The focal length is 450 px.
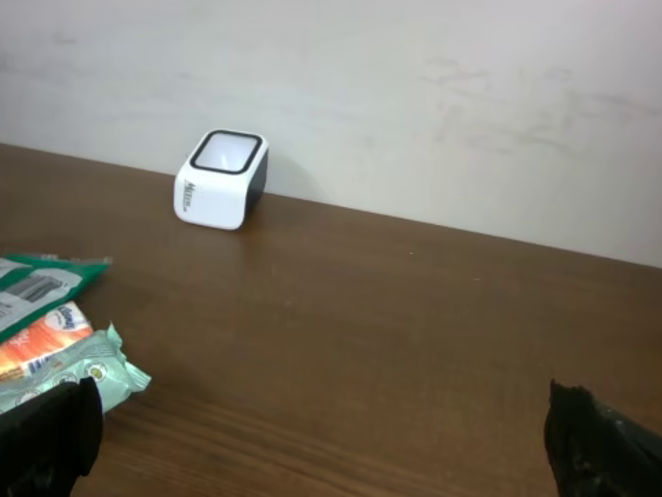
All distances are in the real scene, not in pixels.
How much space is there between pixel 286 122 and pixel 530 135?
31.3 cm

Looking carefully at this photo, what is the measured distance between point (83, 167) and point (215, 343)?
45.9 cm

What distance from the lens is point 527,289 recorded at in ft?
1.656

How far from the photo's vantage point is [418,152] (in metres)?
0.594

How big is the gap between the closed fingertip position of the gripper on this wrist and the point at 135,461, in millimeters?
223

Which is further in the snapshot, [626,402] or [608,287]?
[608,287]

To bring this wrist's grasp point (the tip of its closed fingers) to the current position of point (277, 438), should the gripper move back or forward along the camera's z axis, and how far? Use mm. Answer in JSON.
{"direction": "forward", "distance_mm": 197}

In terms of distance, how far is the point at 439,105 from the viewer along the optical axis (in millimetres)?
563

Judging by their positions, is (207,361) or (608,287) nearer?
(207,361)

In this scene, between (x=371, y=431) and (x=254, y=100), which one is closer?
(x=371, y=431)

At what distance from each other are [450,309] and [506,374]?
90 millimetres

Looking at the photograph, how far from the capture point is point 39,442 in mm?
75

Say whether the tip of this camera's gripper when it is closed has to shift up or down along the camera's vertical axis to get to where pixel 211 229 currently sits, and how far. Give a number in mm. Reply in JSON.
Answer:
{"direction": "up", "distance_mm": 57}

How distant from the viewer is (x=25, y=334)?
0.303 m

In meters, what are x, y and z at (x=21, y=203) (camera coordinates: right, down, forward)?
(-0.388, -0.056, 0.541)

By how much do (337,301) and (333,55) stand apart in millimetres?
319

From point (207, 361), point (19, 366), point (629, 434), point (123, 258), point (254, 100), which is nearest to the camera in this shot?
point (629, 434)

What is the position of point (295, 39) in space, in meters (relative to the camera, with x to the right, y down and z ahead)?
(-0.045, -0.264, 0.562)

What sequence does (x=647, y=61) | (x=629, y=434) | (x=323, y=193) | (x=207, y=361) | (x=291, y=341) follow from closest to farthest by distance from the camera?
(x=629, y=434) < (x=207, y=361) < (x=291, y=341) < (x=647, y=61) < (x=323, y=193)

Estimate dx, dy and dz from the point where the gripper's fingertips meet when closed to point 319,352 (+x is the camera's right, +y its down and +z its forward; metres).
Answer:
(-0.006, 0.051, 0.274)

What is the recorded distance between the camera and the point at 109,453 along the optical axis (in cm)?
26.6

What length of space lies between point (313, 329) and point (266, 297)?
2.46 inches

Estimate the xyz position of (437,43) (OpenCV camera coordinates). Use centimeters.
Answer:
(12.6, -24.2, 53.2)

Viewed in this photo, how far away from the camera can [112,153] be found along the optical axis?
0.687 m

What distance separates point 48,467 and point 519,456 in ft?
0.998

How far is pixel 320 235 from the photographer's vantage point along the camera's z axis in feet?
1.840

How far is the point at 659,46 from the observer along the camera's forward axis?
492 mm
